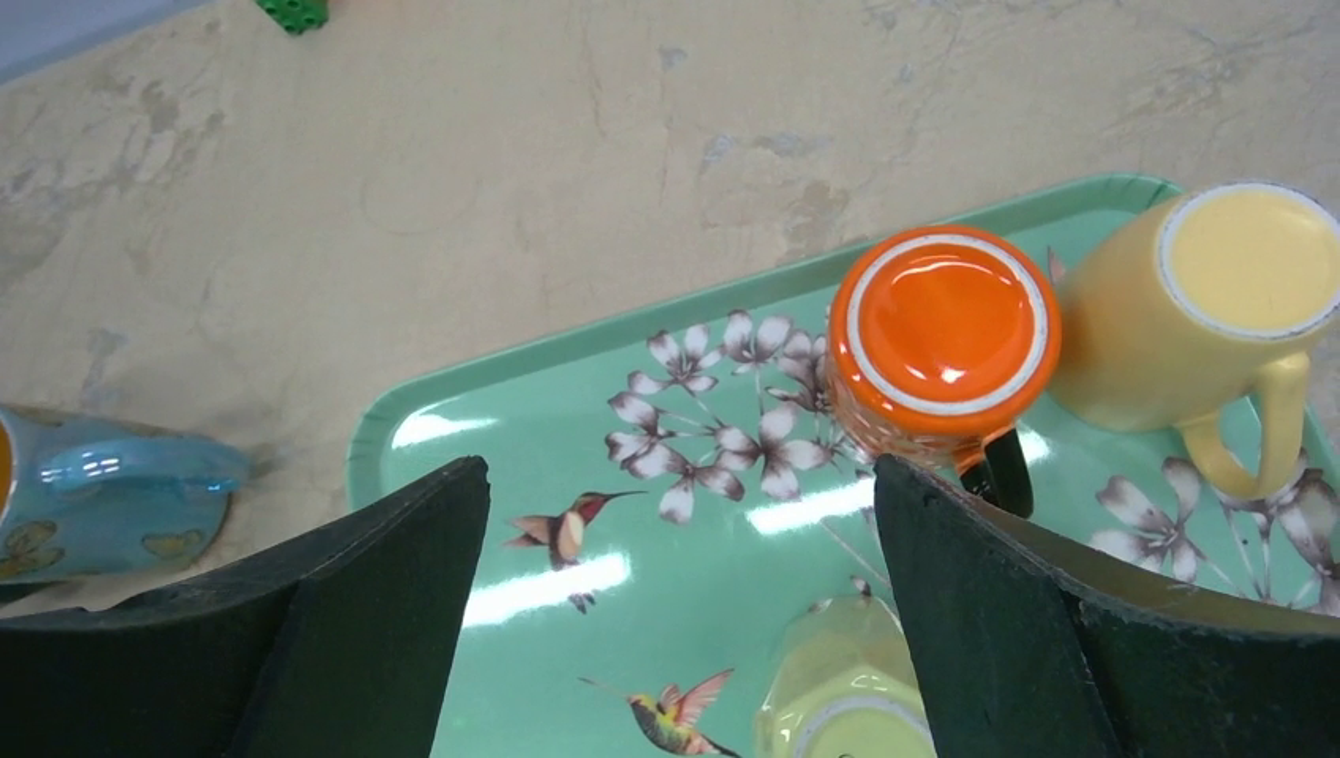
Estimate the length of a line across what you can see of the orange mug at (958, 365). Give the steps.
True span ≈ 7.7 cm
Edge pixels: (829, 343), (1047, 381)
Apparent span = √((1047 − 829)² + (381 − 343)²) = 221 px
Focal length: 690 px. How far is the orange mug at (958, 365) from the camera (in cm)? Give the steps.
Depth = focal length × true span ÷ apparent span = 690 × 7.7 ÷ 221 = 24.0 cm
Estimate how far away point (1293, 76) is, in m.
0.326
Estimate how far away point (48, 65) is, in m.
0.523
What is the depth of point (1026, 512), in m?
0.258
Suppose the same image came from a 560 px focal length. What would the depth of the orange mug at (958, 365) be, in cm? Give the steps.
Depth = focal length × true span ÷ apparent span = 560 × 7.7 ÷ 221 = 19.5 cm
